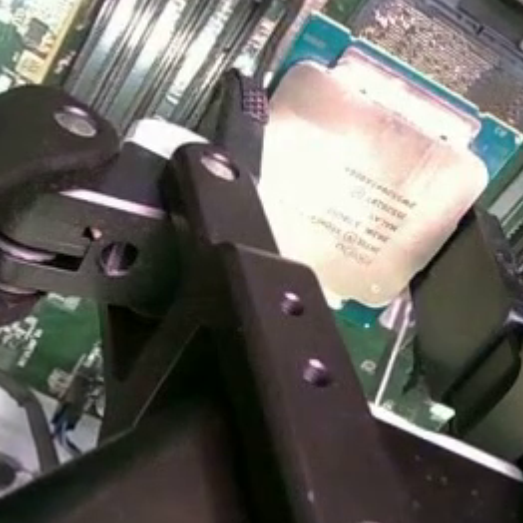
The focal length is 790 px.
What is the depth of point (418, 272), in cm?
16.5
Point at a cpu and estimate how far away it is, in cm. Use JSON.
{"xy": [376, 178], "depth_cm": 15.0}
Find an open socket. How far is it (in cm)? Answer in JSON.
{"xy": [456, 38], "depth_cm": 18.6}
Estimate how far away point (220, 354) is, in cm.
8.6
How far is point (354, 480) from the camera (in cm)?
7.0
